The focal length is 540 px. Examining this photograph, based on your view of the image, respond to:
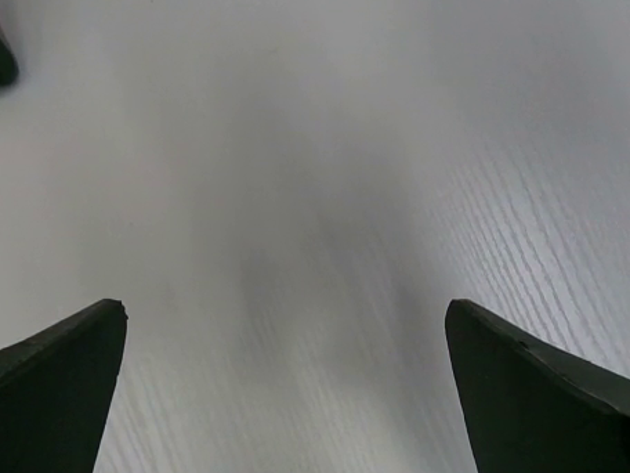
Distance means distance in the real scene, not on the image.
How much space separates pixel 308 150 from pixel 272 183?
2.0 centimetres

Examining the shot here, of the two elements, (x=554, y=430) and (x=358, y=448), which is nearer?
(x=554, y=430)

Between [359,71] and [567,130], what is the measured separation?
8.3 centimetres

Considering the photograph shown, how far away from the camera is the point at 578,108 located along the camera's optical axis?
8.18 inches

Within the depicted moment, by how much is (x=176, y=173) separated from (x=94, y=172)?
1.52 inches

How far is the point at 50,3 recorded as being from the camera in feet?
0.797

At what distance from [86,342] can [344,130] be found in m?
0.138

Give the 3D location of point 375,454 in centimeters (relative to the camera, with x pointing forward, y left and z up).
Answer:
(21.6, -2.4, -8.7)

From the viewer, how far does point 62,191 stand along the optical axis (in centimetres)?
23.9

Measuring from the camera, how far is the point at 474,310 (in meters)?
0.134

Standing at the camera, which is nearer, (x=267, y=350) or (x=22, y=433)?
(x=22, y=433)

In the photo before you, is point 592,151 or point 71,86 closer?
point 592,151

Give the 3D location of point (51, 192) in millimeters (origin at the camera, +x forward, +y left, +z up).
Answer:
(240, 119, 20)

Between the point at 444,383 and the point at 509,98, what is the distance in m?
0.114

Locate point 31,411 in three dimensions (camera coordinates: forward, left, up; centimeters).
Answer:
(9.3, 5.0, -3.1)

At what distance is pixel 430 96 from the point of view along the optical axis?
217 millimetres

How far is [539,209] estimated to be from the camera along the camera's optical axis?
0.209 metres

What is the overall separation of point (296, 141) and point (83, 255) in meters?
0.107

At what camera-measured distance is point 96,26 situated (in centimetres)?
23.9

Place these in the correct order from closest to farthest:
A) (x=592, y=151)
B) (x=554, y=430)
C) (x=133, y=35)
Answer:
(x=554, y=430) → (x=592, y=151) → (x=133, y=35)

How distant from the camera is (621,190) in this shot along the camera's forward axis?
204 millimetres

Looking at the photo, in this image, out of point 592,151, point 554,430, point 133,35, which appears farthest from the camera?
point 133,35

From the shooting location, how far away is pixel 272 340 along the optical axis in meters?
0.223
